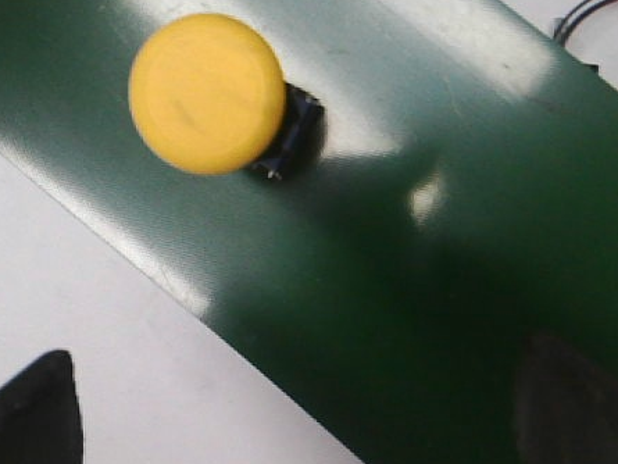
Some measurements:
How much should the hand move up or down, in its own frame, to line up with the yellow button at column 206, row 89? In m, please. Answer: Go 0.040 metres up.
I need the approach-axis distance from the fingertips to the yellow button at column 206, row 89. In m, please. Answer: About 0.063 metres along the axis.
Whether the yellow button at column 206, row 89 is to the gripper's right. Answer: no
